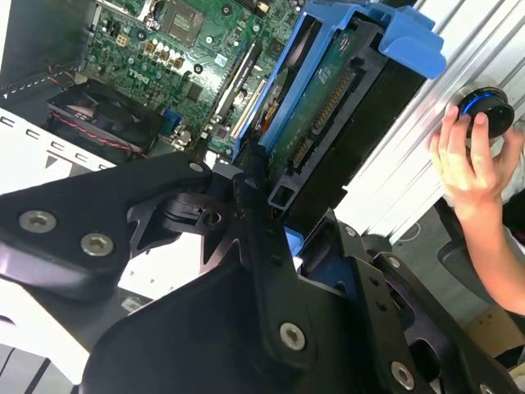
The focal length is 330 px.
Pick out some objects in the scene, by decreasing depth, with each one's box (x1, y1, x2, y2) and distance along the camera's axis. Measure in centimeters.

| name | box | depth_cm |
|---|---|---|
| cardboard box | [465, 305, 525, 357] | 185.0 |
| green computer motherboard | [83, 0, 300, 155] | 39.7 |
| black cooling fan | [48, 80, 164, 162] | 32.0 |

